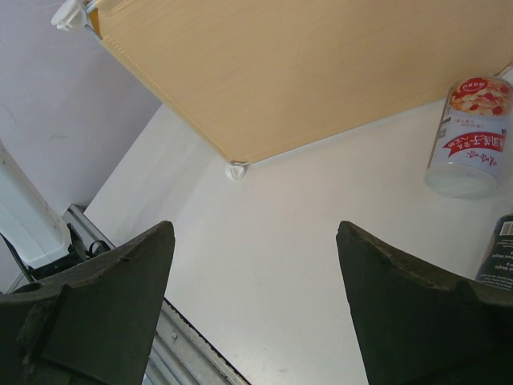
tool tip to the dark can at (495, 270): 229 mm
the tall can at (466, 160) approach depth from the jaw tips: 134 mm
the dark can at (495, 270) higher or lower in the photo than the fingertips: lower
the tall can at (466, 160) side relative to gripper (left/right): right
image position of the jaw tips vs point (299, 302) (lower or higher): higher
